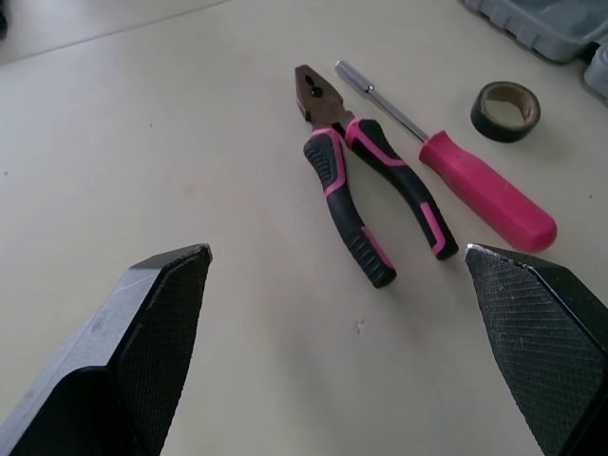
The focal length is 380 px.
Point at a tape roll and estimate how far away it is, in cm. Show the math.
Pixel: (495, 125)
Opposite edges: (477, 98), (534, 126)
Apparent size = √((534 - 477)² + (126 - 98)²) = 64 px
Physical size ≈ 3.9 cm
Depth = focal length · physical size / apparent size = 380 · 3.9 / 64 = 23.2 cm
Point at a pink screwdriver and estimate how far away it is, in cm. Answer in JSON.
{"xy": [485, 190], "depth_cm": 20.6}
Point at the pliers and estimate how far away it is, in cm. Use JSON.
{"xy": [328, 123], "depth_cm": 23.4}
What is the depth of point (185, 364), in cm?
8.3
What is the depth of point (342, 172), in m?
0.212
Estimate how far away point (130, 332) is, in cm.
6.1
